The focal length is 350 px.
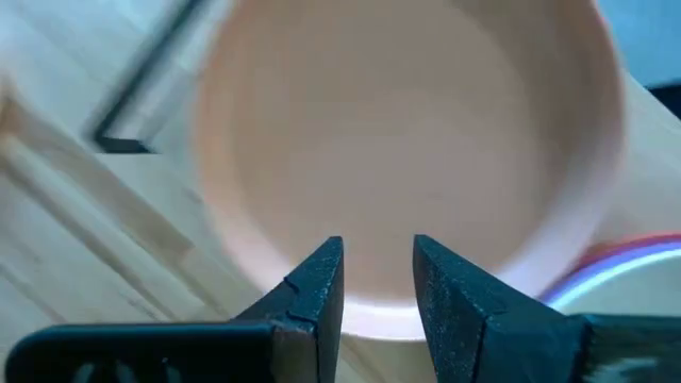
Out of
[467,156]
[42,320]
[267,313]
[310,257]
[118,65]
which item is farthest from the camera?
[42,320]

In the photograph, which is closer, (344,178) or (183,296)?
(344,178)

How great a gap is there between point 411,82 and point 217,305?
31.4 centimetres

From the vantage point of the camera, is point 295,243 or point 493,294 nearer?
point 493,294

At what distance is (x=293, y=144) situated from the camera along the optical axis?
188mm

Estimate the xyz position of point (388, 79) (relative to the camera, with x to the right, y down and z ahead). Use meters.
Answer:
(0.022, -0.058, 0.178)

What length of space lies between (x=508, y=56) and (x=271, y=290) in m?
0.163

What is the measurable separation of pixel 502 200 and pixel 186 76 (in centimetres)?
31.0

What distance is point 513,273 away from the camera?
0.177 m

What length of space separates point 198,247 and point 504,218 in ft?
0.995

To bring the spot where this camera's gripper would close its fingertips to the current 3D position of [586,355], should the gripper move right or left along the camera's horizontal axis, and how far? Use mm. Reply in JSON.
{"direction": "right", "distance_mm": 17}

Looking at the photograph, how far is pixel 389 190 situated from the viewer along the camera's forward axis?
186 millimetres

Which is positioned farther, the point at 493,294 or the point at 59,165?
the point at 59,165

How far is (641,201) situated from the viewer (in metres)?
0.173

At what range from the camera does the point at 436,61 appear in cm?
17.5

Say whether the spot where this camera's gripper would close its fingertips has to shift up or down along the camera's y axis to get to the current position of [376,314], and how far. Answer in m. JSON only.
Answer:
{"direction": "down", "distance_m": 0.043}

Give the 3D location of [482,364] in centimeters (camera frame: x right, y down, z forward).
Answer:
(2.5, 3.1, 6.2)

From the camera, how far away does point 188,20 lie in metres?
0.331

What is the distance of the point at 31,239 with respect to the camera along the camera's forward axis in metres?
0.380

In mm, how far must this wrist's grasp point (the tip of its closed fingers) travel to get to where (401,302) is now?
82

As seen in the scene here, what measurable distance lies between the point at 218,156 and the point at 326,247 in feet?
0.407

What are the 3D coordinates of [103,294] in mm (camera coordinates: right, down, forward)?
(-271, 113, 381)

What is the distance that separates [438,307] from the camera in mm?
81

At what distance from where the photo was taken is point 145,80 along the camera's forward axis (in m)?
0.343

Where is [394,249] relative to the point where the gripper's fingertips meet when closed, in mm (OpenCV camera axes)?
(16, 13, 81)

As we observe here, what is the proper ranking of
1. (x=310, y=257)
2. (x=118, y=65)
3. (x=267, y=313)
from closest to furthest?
(x=267, y=313) → (x=310, y=257) → (x=118, y=65)

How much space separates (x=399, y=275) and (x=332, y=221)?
0.152ft
